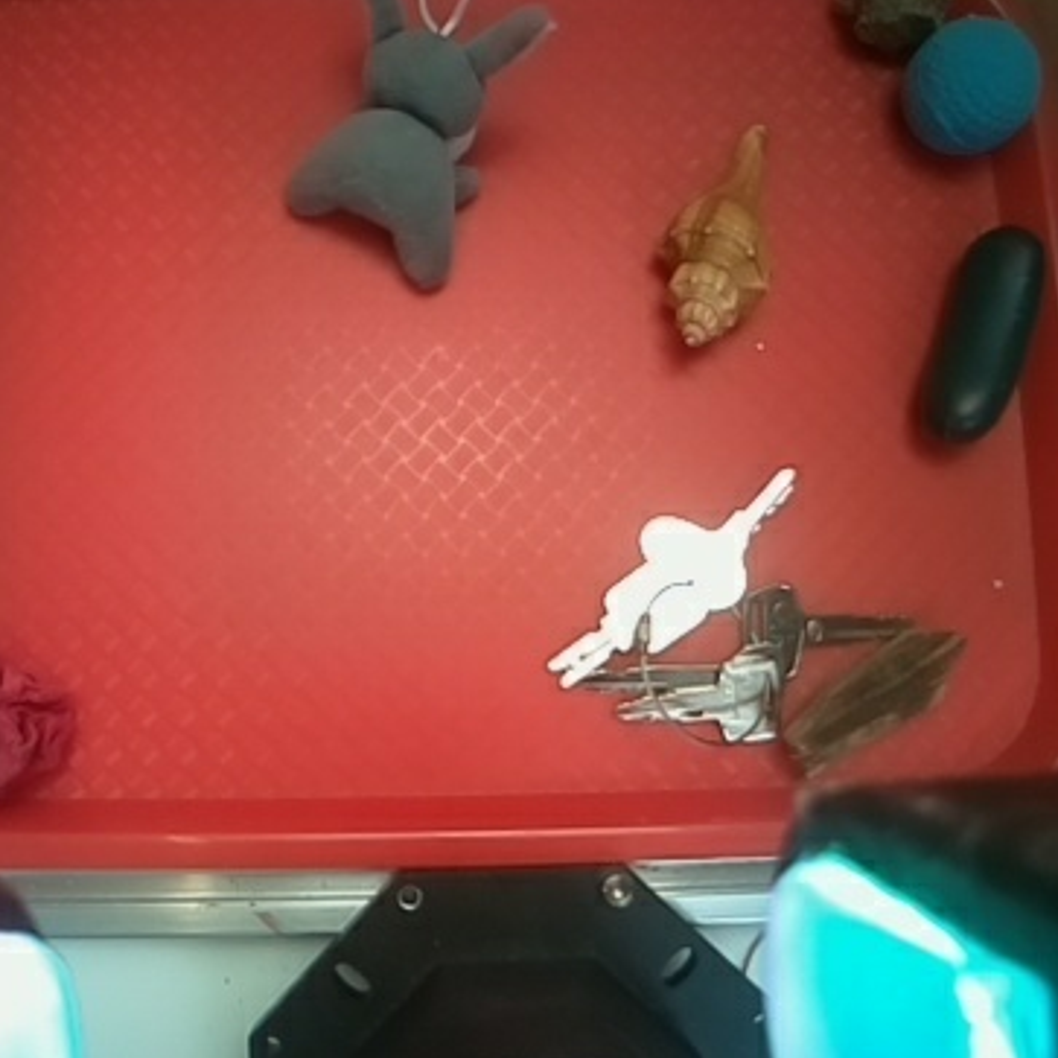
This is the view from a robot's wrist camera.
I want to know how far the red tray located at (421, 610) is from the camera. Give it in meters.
0.300 m.
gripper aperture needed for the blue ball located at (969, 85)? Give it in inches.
1.7 in.
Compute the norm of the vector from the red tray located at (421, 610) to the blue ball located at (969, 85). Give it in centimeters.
24.1 cm.
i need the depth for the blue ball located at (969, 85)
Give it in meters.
0.291 m.
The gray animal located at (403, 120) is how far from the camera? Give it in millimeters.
281 mm.
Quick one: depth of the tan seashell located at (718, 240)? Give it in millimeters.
282 mm.
